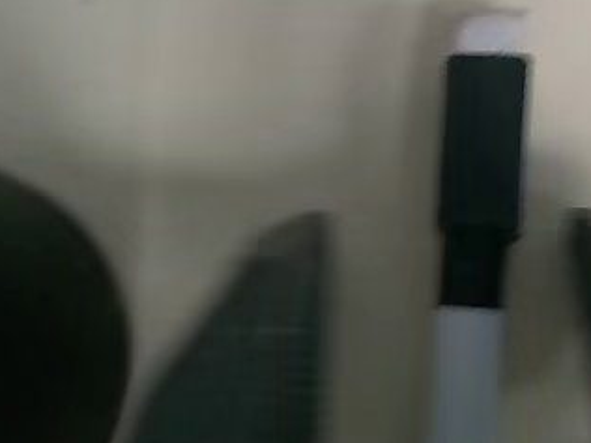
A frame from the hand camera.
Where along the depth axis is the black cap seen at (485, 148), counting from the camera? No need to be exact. ~9 cm
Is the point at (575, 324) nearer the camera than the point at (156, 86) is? yep
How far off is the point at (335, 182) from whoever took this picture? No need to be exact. ~11 cm
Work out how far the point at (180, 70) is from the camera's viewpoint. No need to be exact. ~12 cm
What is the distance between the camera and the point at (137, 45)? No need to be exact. ~12 cm
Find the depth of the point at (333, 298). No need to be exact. ~11 cm
